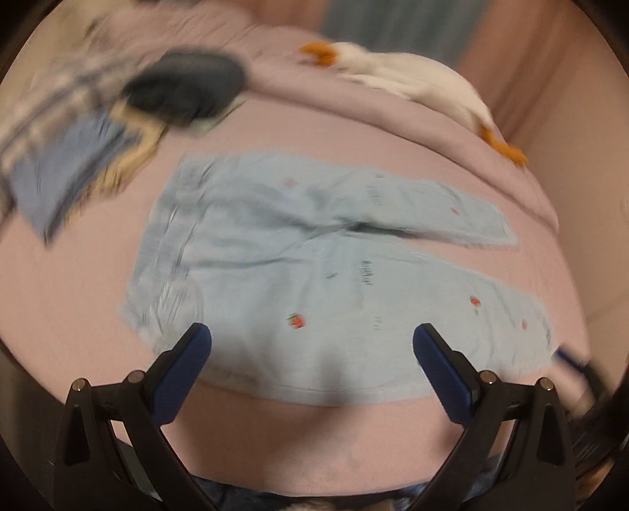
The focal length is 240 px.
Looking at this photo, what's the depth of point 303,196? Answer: 11.3 in
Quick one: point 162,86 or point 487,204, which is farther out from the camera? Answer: Point 487,204
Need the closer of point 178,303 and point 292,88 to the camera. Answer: Point 178,303
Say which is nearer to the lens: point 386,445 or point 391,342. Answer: Point 386,445
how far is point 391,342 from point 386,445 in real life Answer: 4.4 in
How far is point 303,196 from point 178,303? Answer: 7.3 in
